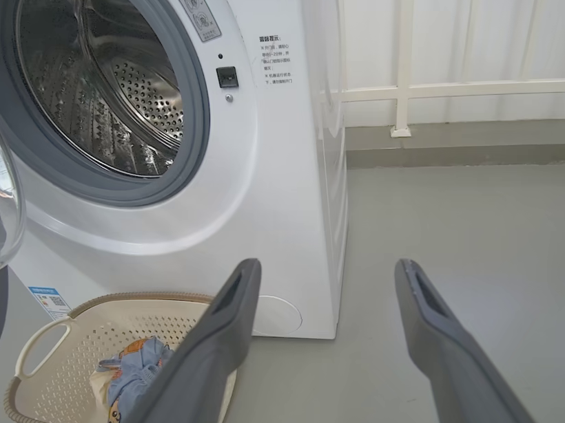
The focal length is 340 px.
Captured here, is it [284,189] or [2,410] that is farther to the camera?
[2,410]

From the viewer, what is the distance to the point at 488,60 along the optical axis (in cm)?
99.0

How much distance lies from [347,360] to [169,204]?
375 mm

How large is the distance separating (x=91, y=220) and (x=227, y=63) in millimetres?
337

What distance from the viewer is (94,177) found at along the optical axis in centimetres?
52.9

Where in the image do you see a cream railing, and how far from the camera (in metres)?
(495, 87), 1.008 metres

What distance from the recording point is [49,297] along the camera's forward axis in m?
0.660

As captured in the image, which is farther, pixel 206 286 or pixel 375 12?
pixel 375 12

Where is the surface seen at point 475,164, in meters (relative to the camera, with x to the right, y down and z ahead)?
(0.647, -0.156, 1.076)

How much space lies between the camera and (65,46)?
0.559 metres

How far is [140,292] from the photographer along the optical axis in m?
0.594

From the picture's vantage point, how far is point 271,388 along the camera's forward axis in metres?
0.537

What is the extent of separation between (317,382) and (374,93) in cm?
89.0

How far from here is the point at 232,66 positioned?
1.223 feet

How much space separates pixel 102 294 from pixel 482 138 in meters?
1.145

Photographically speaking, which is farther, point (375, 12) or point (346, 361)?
point (375, 12)

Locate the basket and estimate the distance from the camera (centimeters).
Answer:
[54, 393], 51.6 centimeters

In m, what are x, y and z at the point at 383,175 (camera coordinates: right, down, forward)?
(0.342, -0.121, 1.118)

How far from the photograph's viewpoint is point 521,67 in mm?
972
